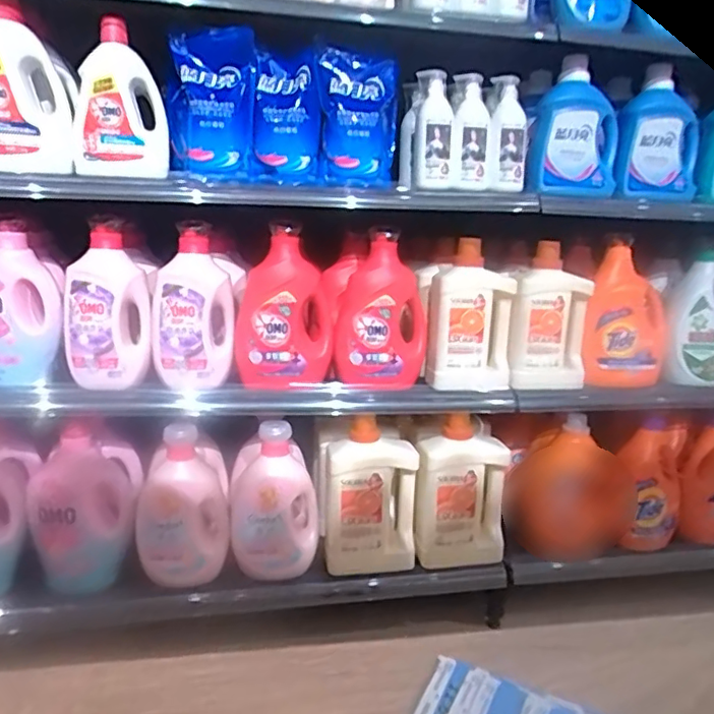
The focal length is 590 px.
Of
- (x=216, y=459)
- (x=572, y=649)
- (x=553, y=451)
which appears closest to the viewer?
(x=572, y=649)

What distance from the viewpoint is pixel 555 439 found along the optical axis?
1.419 meters

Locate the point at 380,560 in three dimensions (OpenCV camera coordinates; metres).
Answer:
(0.050, 0.425, 1.233)

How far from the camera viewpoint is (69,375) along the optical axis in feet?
3.632

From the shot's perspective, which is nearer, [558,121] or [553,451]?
[558,121]

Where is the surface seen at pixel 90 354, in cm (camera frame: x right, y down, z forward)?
(-48.2, -0.5, 107.0)

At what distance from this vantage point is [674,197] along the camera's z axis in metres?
1.307

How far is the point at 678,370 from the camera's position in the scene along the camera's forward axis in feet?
4.572

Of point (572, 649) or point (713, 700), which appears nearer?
point (713, 700)

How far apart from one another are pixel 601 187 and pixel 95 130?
951 mm

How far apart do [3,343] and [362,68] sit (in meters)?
0.817

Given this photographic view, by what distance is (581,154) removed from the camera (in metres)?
1.166

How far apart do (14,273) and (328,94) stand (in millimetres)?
645

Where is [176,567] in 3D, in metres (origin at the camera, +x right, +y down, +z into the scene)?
(-0.354, 0.412, 1.163)

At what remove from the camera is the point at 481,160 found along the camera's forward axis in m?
1.089

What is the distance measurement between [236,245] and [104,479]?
1.764 ft

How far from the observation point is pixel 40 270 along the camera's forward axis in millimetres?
1065

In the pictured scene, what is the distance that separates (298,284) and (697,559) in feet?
4.415

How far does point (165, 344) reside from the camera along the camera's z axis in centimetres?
110.3

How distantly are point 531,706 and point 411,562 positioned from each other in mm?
931

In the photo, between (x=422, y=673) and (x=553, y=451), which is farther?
(x=553, y=451)

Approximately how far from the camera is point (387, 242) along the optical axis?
1.176 meters

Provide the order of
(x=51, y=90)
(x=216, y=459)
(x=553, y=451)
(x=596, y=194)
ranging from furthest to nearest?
1. (x=553, y=451)
2. (x=216, y=459)
3. (x=596, y=194)
4. (x=51, y=90)
